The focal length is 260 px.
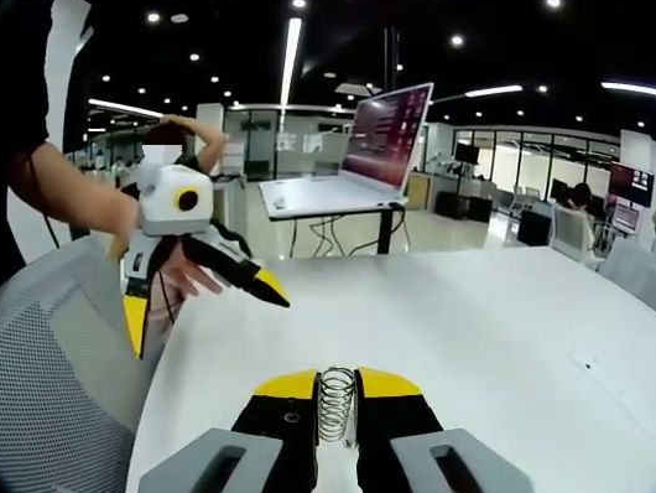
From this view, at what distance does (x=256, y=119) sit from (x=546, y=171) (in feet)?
20.830

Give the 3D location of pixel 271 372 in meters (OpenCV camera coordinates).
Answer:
(-0.064, 0.142, 0.269)

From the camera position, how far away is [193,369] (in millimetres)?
253

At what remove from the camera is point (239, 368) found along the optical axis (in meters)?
0.268

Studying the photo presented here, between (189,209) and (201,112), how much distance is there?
237.33 inches

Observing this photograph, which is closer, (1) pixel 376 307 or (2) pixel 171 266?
(2) pixel 171 266

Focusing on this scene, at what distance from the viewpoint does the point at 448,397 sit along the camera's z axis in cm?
23.2

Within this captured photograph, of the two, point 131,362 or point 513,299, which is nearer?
point 131,362

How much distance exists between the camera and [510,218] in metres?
4.442

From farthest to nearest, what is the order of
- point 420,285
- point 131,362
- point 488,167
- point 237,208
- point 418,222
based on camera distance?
1. point 488,167
2. point 418,222
3. point 237,208
4. point 420,285
5. point 131,362

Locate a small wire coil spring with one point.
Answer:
(337,403)

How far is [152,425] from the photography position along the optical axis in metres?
0.168

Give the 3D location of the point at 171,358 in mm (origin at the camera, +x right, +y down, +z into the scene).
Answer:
(-195, 137, 263)

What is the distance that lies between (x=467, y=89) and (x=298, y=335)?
5236 mm

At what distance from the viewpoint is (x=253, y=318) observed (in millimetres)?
364

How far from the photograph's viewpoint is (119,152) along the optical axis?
4197mm

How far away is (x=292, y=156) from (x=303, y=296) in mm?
5444

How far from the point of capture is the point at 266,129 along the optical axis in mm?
5313
